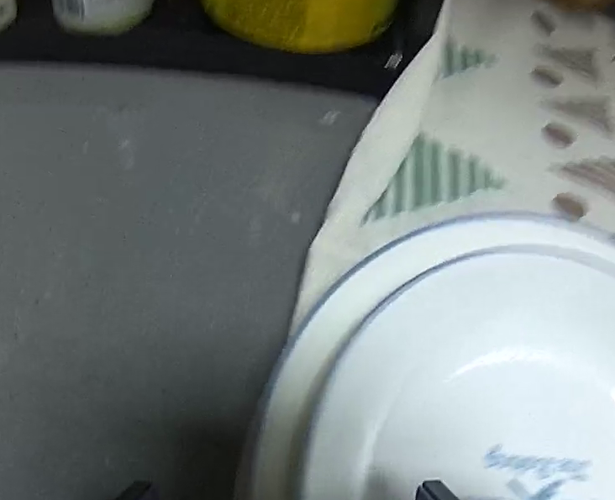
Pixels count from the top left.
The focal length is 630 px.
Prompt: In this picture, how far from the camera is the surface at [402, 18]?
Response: It's roughly 27.9 cm from the lens.

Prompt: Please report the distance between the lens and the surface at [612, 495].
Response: The depth is 21.1 cm.

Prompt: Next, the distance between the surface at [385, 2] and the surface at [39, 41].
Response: Somewhere around 17.3 cm.

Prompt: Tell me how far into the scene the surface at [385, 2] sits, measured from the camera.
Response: Maybe 27.2 cm.

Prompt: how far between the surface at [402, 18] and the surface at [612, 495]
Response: Around 22.7 cm, point to point.

